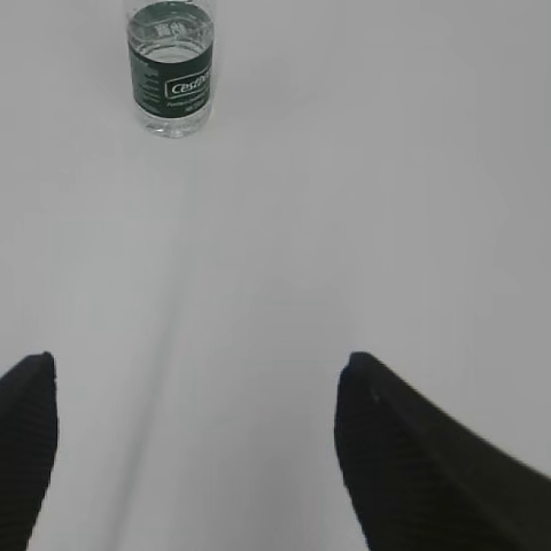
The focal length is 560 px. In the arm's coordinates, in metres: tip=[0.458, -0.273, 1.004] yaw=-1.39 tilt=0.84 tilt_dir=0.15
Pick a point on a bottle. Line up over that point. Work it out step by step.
Bottle: at (169, 64)
Spot straight below the gripper: (172, 455)
Gap right in the image: about -0.006 m
Gap up in the image: about 0.246 m
Image right, in the arm's axes = (cos(yaw), sin(yaw)) = (cos(-1.39), sin(-1.39)) = (0.180, -0.984)
Image up, in the arm's axes = (-sin(yaw), cos(yaw)) = (0.984, 0.180)
Move = gap right * image right + gap up * image up = -0.006 * (0.180, -0.984) + 0.246 * (0.984, 0.180) = (0.241, 0.050) m
Target = tip + move = (0.458, -0.273) + (0.241, 0.050) = (0.699, -0.223) m
Distance to move = sqrt(0.241^2 + 0.050^2) = 0.246 m
Already lined up (within 0.02 m)? 0.246 >= 0.02, so no
